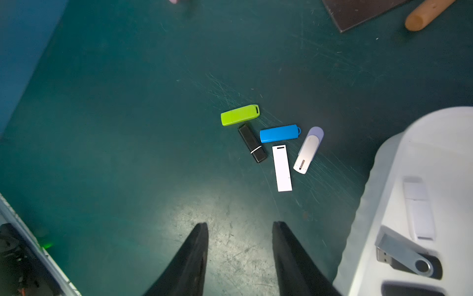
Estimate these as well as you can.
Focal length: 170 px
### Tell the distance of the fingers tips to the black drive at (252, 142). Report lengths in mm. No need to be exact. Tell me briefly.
About 152mm from the black drive at (252, 142).

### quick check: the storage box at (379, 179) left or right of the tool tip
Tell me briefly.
The storage box at (379, 179)? right.

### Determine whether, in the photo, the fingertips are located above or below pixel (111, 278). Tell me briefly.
The fingertips appear above pixel (111, 278) in the photo.

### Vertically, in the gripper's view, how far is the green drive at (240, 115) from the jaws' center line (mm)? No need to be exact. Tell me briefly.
Roughly 13mm up.

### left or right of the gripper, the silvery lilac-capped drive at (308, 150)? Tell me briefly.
right

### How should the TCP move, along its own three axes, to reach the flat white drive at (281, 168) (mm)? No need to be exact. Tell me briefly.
You'd move 61mm to the right, 41mm down and 125mm forward.

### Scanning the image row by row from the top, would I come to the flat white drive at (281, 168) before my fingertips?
Yes.

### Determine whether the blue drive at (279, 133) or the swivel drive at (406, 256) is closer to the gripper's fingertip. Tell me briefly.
The blue drive sits closer.

